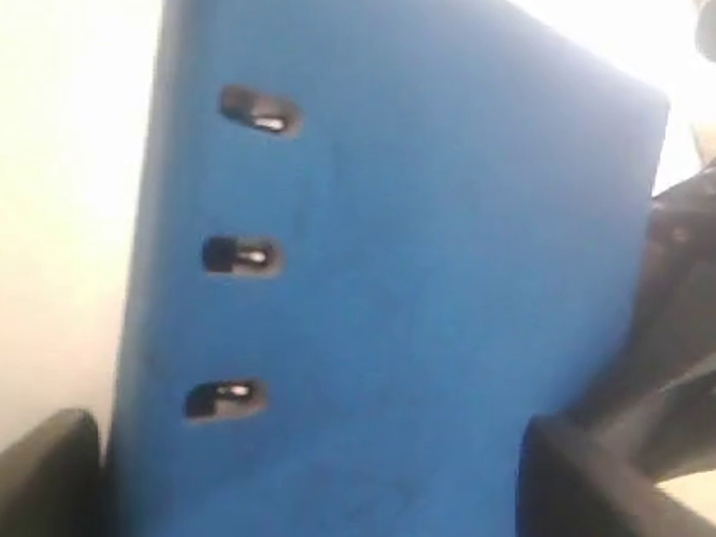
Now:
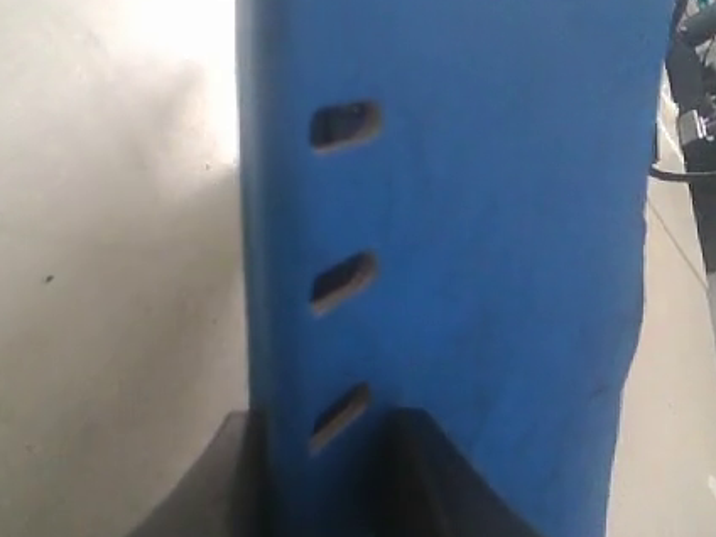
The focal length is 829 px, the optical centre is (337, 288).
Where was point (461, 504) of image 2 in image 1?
on the gripper
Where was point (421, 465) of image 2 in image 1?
on the gripper
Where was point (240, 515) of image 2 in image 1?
on the gripper
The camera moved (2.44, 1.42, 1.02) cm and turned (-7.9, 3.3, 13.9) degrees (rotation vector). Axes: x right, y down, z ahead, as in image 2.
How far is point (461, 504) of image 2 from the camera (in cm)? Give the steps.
Match in image 1: it moves with the camera, so can't triangulate
Depth ~ 9.1 cm
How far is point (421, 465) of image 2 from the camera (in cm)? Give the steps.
Match in image 1: it moves with the camera, so can't triangulate
Depth ~ 10.2 cm
